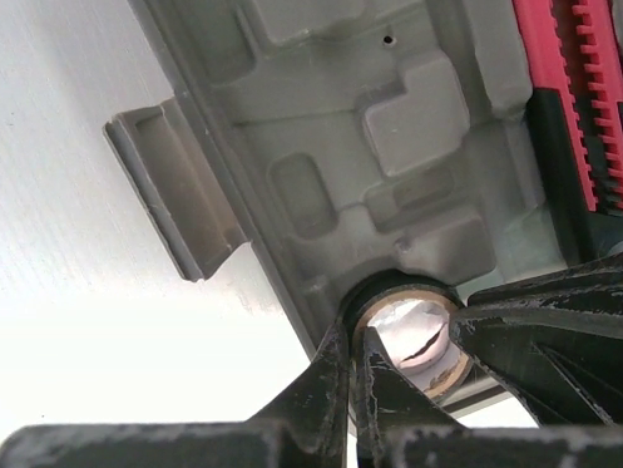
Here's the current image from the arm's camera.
Am I, at my fingertips, closer than 0.042 meters to the grey moulded tray near (341, 131)?
a. Yes
b. No

b

